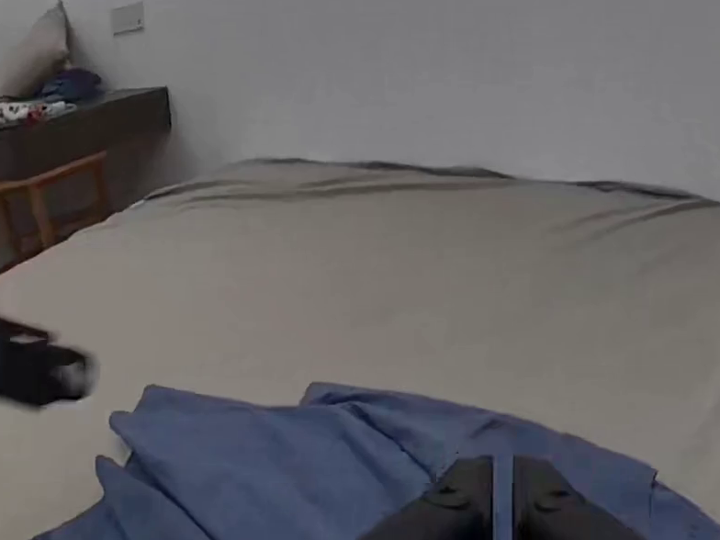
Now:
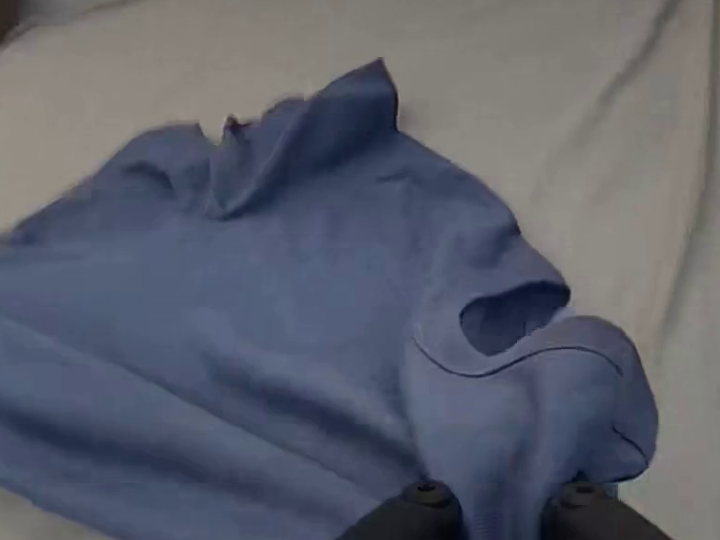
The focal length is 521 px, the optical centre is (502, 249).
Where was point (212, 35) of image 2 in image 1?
[389, 263]
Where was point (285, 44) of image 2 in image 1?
[465, 290]
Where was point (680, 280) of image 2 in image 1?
out of view
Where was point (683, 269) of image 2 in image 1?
out of view
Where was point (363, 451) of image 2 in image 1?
out of view
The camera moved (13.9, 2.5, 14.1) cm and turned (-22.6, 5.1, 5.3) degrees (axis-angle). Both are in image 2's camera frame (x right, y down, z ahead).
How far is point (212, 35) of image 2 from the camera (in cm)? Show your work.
Same point in image 1: (389, 263)
Lens distortion: too large to triangulate
Depth by eye ≈ 62.1 cm
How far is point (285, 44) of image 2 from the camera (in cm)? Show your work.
Same point in image 1: (465, 290)
Lens distortion: too large to triangulate
Depth by eye ≈ 57.7 cm
